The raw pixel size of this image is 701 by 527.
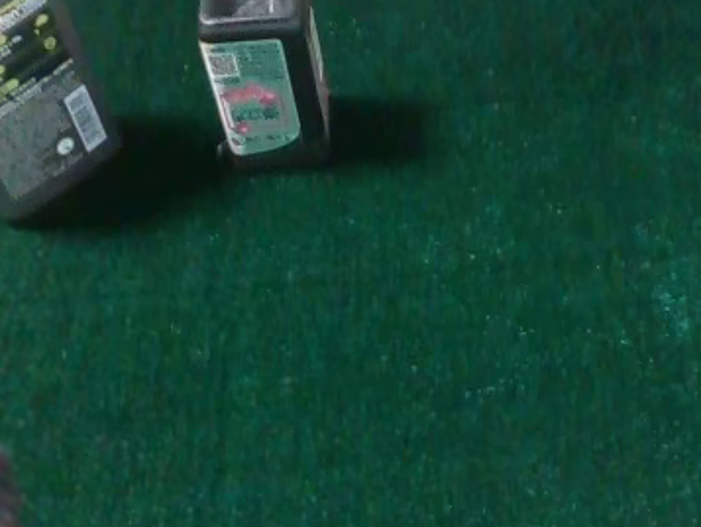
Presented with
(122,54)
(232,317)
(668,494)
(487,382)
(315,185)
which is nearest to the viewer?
(668,494)

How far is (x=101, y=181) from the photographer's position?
52.1cm

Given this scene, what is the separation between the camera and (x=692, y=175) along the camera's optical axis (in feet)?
1.577

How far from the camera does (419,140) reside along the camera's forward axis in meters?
0.513

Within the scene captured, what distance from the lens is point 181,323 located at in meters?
0.469

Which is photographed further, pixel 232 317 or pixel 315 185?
pixel 315 185

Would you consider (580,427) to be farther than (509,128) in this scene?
No

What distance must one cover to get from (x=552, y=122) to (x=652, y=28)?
0.076m

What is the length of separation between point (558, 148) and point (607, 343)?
101 mm

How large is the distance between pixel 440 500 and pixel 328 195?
0.487ft

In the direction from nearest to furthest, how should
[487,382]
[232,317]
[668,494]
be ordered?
[668,494], [487,382], [232,317]

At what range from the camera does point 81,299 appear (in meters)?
0.483

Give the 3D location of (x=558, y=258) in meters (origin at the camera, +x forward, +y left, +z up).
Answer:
(0.463, -0.082, 0.002)

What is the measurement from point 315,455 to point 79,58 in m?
0.193

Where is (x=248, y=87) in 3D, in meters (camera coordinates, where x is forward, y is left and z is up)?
(0.477, 0.041, 0.071)

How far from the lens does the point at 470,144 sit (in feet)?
1.664

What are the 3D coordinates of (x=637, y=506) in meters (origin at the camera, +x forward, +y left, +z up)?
(0.396, -0.096, -0.081)

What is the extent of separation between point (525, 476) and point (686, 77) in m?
0.210

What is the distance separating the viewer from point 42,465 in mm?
438

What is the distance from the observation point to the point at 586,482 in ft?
1.323

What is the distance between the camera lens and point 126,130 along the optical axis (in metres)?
0.539

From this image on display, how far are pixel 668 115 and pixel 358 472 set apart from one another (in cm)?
21.0

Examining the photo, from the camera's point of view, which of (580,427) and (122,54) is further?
(122,54)
